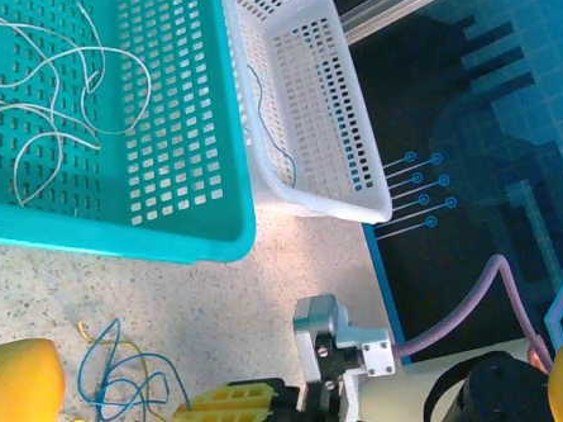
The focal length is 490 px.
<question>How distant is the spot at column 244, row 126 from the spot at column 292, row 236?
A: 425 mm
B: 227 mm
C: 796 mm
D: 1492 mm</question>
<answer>B</answer>
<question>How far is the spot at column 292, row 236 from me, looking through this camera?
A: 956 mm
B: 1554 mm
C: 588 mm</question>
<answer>C</answer>
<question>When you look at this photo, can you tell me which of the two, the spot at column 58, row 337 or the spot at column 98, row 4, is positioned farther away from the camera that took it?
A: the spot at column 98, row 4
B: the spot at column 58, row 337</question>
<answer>A</answer>
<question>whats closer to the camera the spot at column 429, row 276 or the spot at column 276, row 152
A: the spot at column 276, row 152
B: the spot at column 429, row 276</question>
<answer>A</answer>
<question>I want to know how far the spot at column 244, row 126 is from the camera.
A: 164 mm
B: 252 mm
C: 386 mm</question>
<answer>C</answer>
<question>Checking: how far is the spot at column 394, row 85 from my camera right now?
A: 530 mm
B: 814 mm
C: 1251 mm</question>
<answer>B</answer>
